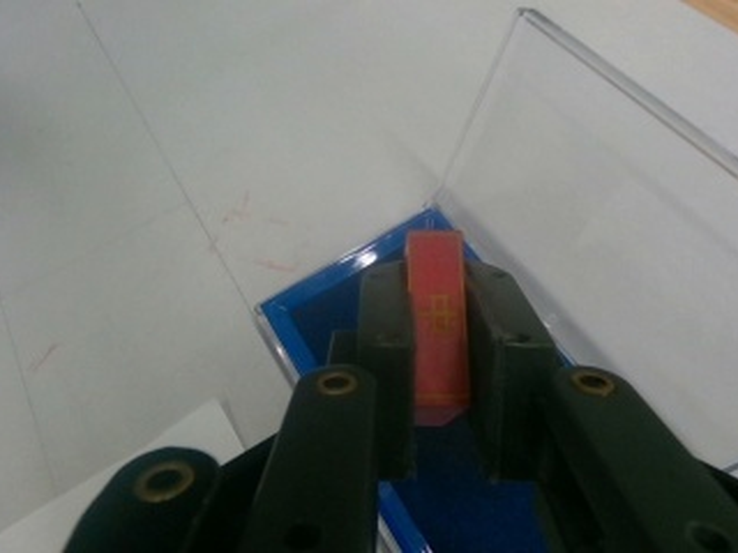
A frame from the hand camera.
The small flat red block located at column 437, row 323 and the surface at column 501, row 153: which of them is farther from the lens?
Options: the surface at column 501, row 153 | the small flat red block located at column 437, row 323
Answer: the surface at column 501, row 153
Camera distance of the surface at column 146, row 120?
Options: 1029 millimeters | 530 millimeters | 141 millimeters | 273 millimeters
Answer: 273 millimeters
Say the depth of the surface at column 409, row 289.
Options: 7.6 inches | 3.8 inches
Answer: 3.8 inches
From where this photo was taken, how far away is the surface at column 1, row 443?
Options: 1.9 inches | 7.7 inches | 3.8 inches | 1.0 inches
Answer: 7.7 inches
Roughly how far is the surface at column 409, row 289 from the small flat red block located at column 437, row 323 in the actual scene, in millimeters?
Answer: 9 millimeters
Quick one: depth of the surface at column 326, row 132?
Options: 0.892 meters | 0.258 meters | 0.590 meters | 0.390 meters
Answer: 0.258 meters
